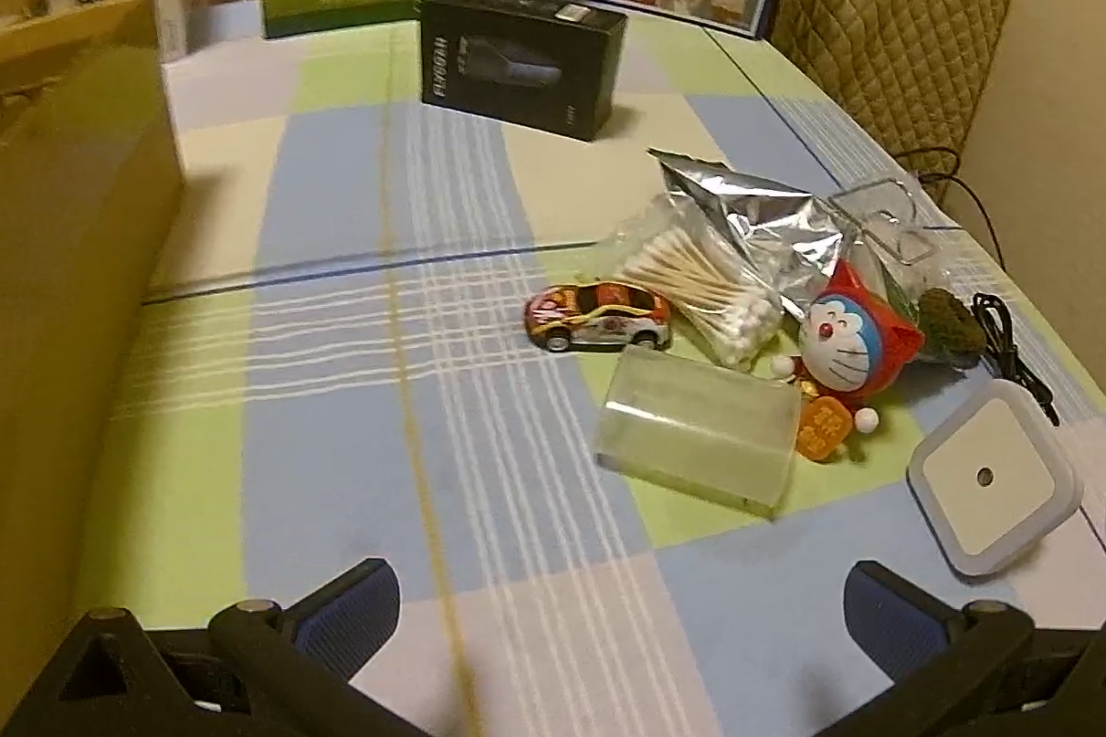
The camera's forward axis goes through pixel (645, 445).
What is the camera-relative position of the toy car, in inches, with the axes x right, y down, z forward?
(-0.4, -1.4, 11.3)
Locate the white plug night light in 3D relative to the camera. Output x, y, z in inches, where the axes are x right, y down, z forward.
(5.7, 1.3, 9.3)
